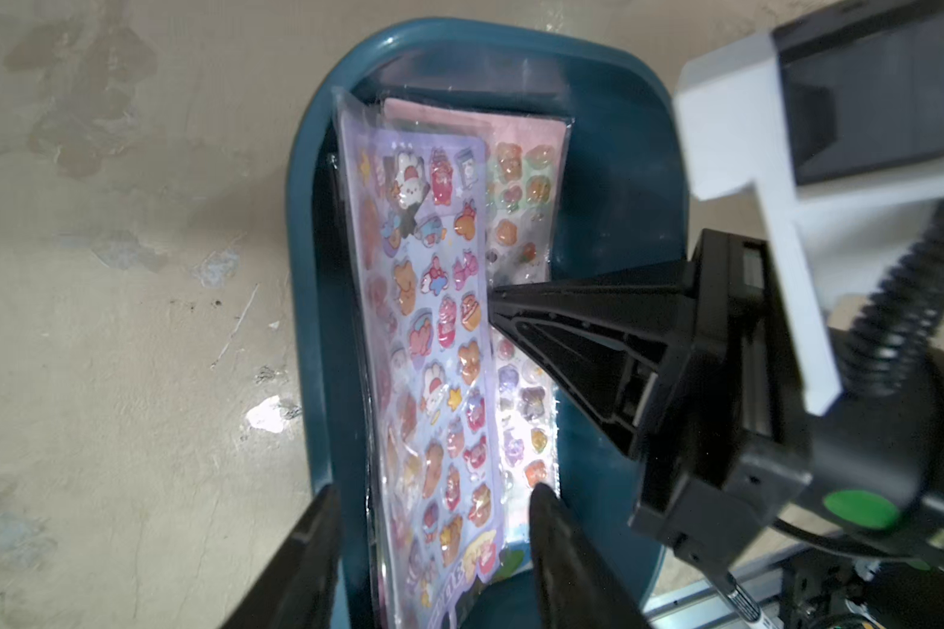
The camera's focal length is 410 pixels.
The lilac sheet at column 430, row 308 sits 0.075 m from the gripper's fingertips.
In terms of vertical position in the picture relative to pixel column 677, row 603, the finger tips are further up.
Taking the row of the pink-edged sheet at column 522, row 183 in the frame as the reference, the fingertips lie below it.
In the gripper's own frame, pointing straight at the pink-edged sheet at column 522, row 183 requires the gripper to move up.
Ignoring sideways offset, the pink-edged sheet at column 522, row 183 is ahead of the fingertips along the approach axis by 0.124 m.
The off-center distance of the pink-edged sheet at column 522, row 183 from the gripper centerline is 0.040 m to the right.
